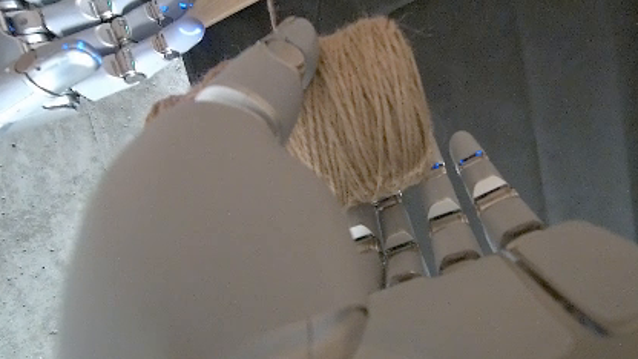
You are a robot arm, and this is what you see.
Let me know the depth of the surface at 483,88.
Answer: About 0.399 meters.
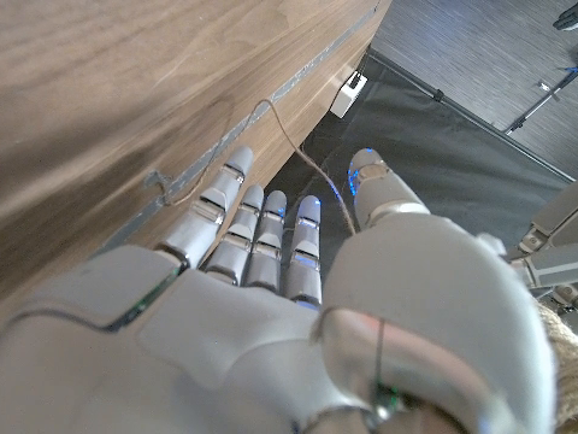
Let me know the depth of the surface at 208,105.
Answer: About 0.206 meters.
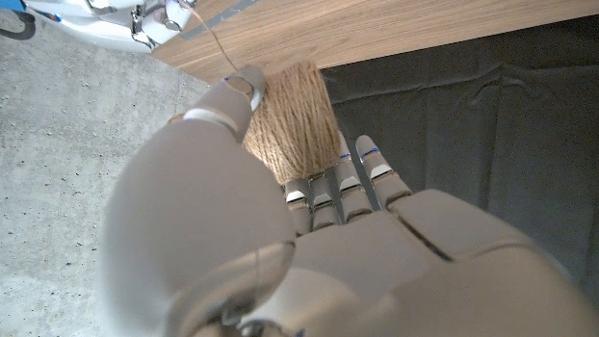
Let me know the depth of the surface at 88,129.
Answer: About 0.576 meters.
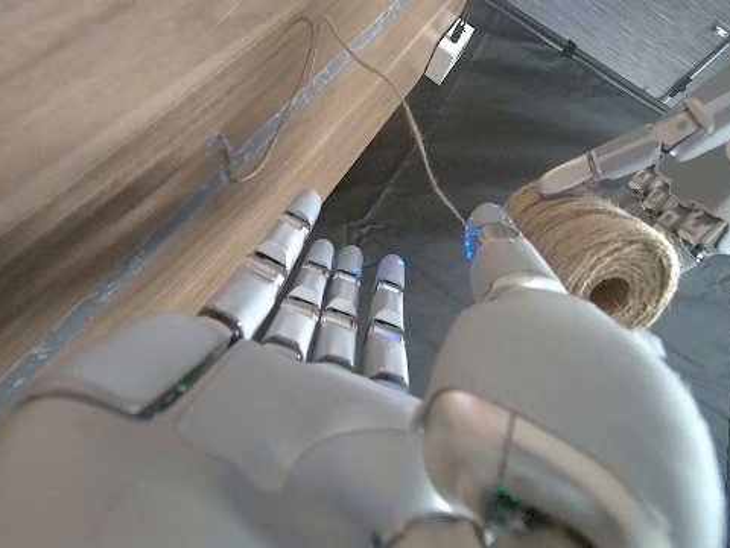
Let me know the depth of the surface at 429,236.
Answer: About 0.604 meters.
